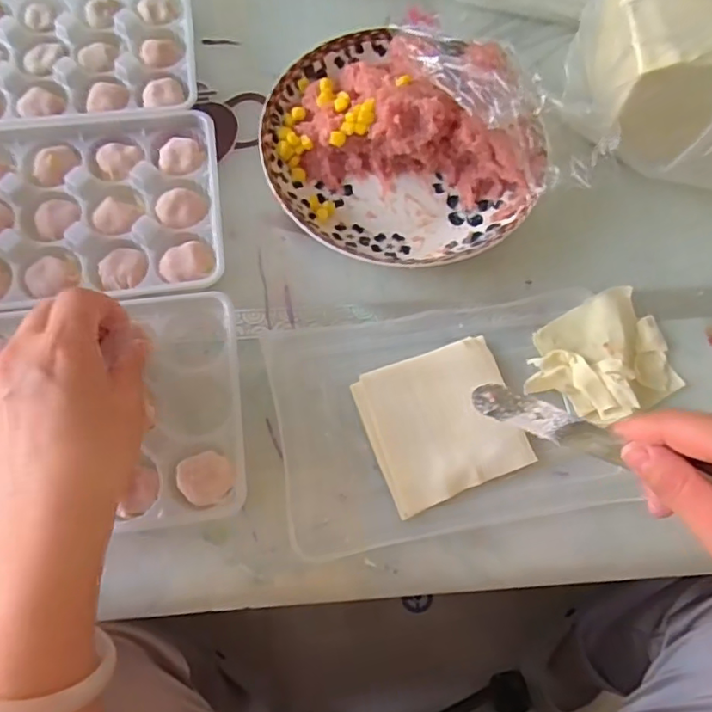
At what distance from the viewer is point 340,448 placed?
355 mm

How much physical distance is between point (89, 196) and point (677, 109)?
390mm

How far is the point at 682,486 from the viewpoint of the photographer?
255mm

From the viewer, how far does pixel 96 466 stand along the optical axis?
263 millimetres

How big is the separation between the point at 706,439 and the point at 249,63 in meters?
0.420

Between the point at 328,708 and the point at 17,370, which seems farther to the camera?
the point at 328,708

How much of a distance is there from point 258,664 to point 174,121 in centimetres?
60.1

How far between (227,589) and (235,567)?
0.042ft

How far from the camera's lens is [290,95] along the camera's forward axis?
0.415 m

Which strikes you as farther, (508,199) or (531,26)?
(531,26)

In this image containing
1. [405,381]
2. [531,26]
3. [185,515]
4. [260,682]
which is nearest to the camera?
[185,515]

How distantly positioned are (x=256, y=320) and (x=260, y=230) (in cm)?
7.0

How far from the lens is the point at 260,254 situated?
0.401 meters

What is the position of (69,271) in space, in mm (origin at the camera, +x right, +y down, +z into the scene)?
(-185, -55, 367)

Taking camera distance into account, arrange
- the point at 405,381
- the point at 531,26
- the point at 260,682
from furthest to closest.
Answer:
the point at 260,682
the point at 531,26
the point at 405,381

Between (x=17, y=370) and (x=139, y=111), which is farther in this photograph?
(x=139, y=111)

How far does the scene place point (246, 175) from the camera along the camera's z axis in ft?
1.393

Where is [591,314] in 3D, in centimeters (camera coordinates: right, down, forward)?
(15.8, -2.8, 38.2)

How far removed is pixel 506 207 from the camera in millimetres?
400

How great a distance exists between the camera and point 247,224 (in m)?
0.411

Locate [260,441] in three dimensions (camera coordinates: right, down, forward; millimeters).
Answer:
(-60, 54, 359)

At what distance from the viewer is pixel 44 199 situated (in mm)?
387
